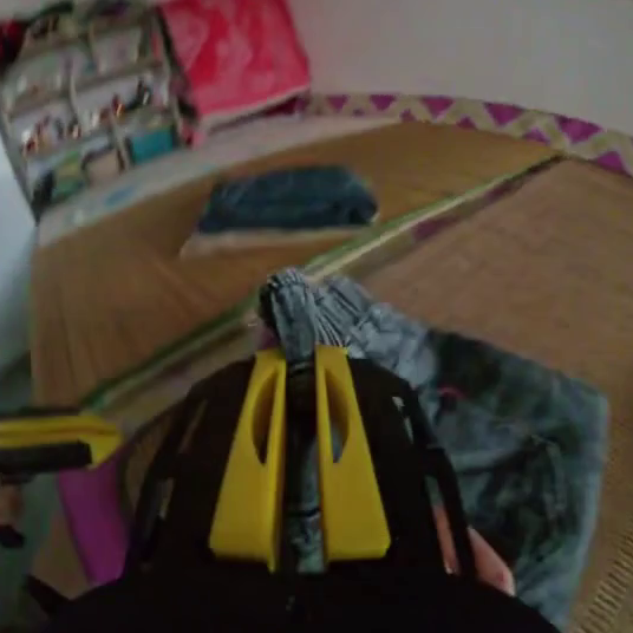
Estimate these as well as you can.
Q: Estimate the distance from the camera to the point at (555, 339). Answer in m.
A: 0.38
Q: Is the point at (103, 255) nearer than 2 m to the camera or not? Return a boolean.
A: true
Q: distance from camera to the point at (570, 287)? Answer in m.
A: 0.46
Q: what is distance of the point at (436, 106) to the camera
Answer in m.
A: 1.59
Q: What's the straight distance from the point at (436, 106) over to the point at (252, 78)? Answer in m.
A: 1.22
